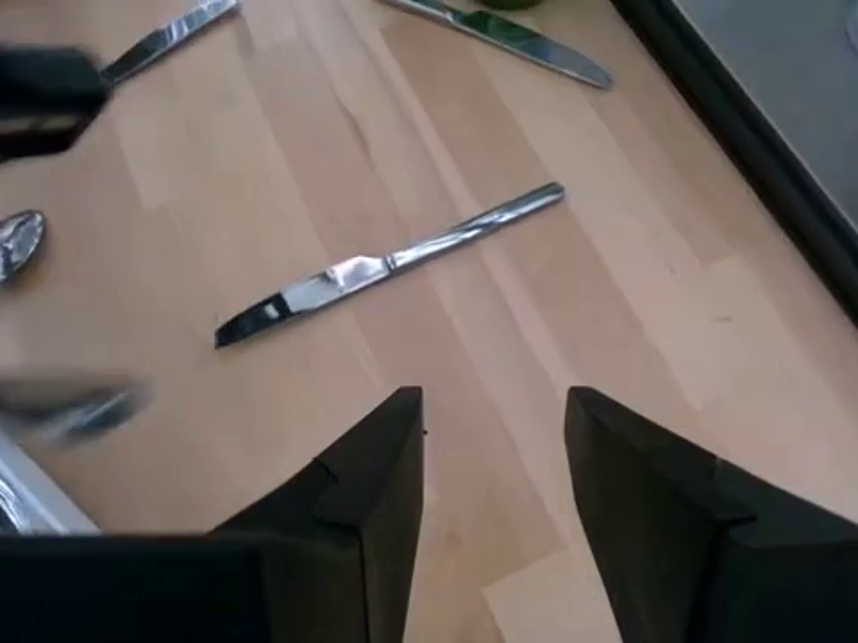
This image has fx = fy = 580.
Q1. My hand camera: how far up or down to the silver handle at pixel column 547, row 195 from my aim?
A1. up 0.3cm

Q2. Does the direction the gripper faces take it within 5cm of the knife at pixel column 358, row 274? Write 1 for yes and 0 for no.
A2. 0

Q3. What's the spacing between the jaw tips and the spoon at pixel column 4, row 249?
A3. 39.2cm

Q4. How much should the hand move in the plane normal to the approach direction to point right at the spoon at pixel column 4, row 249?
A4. left 29.0cm / down 3.0cm

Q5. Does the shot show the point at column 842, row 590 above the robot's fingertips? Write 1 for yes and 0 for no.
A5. 0

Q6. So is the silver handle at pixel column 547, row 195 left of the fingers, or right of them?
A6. right

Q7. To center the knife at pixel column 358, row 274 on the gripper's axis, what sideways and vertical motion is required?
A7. left 6.1cm / down 3.9cm

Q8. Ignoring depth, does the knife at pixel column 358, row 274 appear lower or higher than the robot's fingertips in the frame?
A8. higher

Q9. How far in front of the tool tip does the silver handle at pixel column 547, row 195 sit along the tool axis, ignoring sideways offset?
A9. 26.0cm

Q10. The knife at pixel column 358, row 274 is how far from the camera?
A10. 34.5cm

